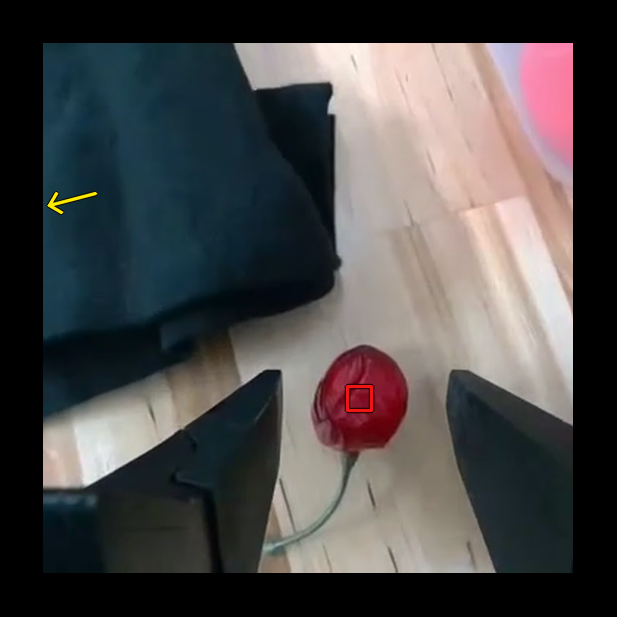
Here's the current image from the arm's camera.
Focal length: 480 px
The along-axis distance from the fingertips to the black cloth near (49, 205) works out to 0.6 inches.
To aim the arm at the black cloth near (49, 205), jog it 3.0 inches left and 1.6 inches up.
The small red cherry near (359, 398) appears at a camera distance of 4.2 inches.
